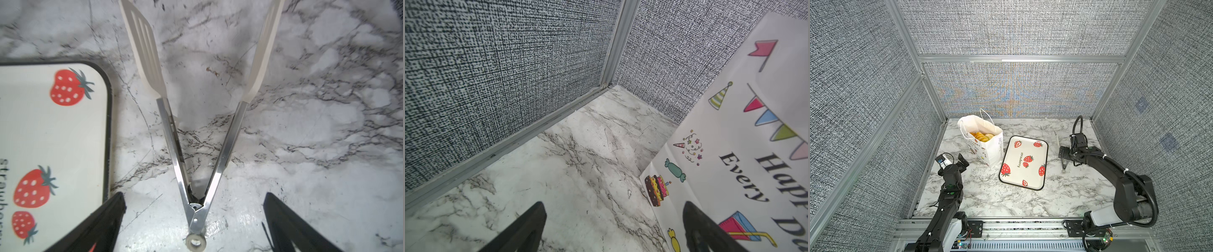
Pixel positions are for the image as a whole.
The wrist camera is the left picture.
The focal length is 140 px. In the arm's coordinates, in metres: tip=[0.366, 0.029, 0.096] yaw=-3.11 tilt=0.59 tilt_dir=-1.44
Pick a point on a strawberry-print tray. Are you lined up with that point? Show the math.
Strawberry-print tray: pixel (65, 135)
Where the gripper would land: (205, 174)
Gap right in the image ~ -0.192 m
Gap up in the image ~ 0.046 m
Image right, in the arm's axes = (cos(yaw), sin(yaw)) = (cos(-3.11), sin(-3.11)) = (-1.000, -0.032)
Image up, in the arm's axes = (-sin(yaw), cos(yaw)) = (0.032, -1.000)
Move = gap right * image right + gap up * image up = -0.192 * (-1.000, -0.032) + 0.046 * (0.032, -1.000) = (0.193, -0.040) m
New position = tip + move = (0.366, 0.029) + (0.193, -0.040) = (0.559, -0.011) m
Distance to move = sqrt(0.193**2 + (-0.040)**2) = 0.197 m
Lined up (within 0.02 m)? 0.197 >= 0.02, so no
